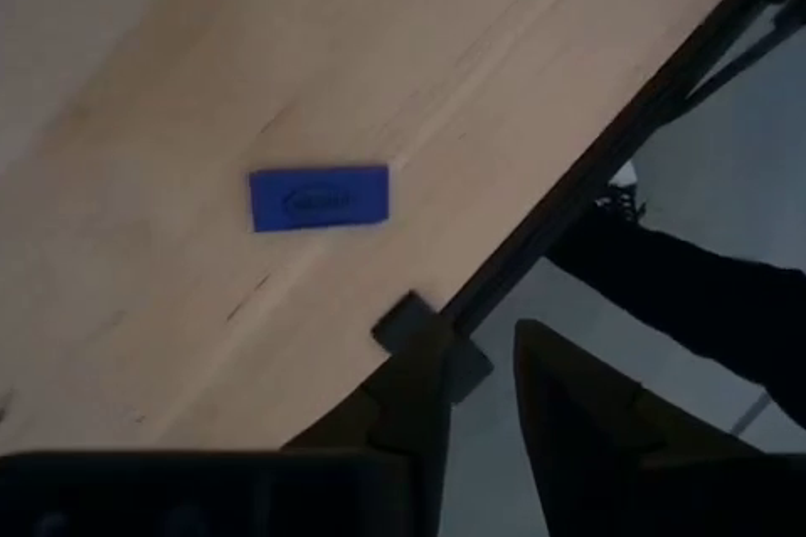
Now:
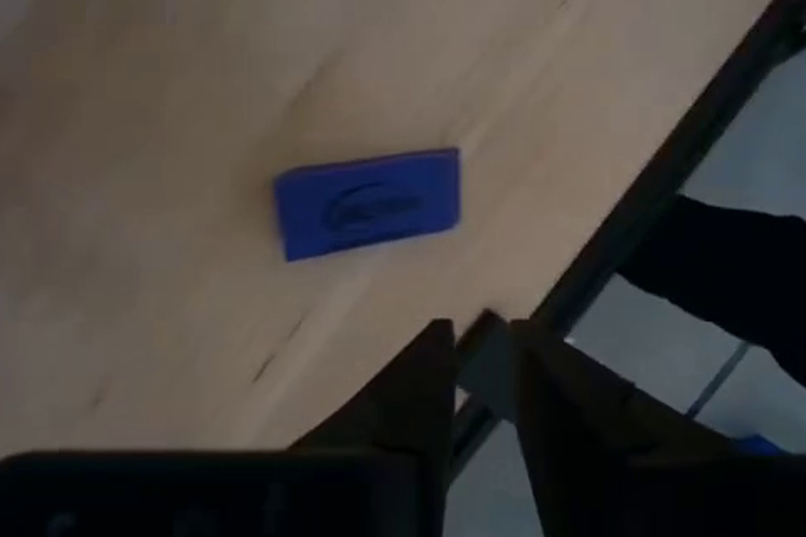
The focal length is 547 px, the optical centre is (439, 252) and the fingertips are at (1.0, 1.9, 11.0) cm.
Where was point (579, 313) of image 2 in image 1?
[493, 306]
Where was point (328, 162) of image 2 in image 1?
[289, 167]
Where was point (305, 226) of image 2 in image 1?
[269, 209]
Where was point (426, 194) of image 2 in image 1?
[362, 196]
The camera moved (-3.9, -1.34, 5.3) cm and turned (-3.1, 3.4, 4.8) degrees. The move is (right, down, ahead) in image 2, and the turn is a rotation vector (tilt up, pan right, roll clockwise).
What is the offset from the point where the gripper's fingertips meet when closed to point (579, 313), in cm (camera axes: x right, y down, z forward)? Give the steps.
In image 1: (493, 306)
Lens distortion: small
Without the rotation = (493, 306) rotated by (3.1, -3.4, -4.8) degrees = (463, 273)
Shift in x = 463 − 579 = -116 px
Pixels from centre = 463 − 439 = 24 px
Depth = (focal length × move right − pixels from centre × move ahead) / shift = (547 × (-3.9) − 24 × 5.3) / (-116) = (-2133.3 − 127.2) / (-116) = -2260.5 / (-116) = 19.5 cm
Right of the camera = (x − centre x) × depth / focal length = (579 − 439) × 19.5 / 547 = 5.0 cm
Down from the camera = (y − centre y) × depth / focal length = (313 − 252) × 19.5 / 547 = 2.2 cm
Offset = (right, down, depth) − fingertips = (5.0, 2.2, 19.5) − (1.0, 1.9, 11.0) = (4.0, 0.3, 8.5) cm
Between the fingers? no
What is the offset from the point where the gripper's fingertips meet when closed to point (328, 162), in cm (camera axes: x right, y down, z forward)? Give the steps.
In image 1: (289, 167)
Lens distortion: small
Without the rotation = (289, 167) rotated by (3.1, -3.4, -4.8) degrees = (244, 149)
Shift in x = 244 − 328 = -84 px
Pixels from centre = 244 − 439 = -195 px
Depth = (focal length × move right − pixels from centre × move ahead) / shift = (547 × (-3.9) − (-195) × 5.3) / (-84) = (-2133.3 − (-1033.5)) / (-84) = -1099.8 / (-84) = 13.1 cm
Right of the camera = (x − centre x) × depth / focal length = (328 − 439) × 13.1 / 547 = -2.7 cm
Down from the camera = (y − centre y) × depth / focal length = (162 − 252) × 13.1 / 547 = -2.2 cm
Offset = (right, down, depth) − fingertips = (-2.7, -2.2, 13.1) − (1.0, 1.9, 11.0) = (-3.7, -4.1, 2.1) cm
Between the fingers? no
